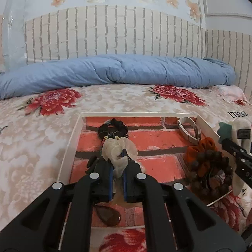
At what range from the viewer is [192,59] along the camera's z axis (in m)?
0.693

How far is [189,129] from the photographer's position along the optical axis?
300mm

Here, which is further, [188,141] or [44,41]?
[44,41]

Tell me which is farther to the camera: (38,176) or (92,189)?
(38,176)

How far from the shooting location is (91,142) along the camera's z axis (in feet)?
0.786

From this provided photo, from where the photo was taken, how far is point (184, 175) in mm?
184

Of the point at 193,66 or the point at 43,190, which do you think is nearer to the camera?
the point at 43,190

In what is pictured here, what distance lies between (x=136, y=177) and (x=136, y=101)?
35.8 cm

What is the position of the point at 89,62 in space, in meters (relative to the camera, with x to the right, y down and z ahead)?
(-0.180, -0.324, 0.532)

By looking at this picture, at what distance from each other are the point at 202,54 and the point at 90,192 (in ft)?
5.077

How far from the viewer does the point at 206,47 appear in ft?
2.961

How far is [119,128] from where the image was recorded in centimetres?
26.2

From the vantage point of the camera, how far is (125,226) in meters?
0.114

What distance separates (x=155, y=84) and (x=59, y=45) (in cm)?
82.7

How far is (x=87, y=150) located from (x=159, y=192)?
0.598 feet

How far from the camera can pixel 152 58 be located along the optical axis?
67.6 centimetres

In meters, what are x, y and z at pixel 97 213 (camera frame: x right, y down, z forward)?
(-0.035, 0.116, 0.124)
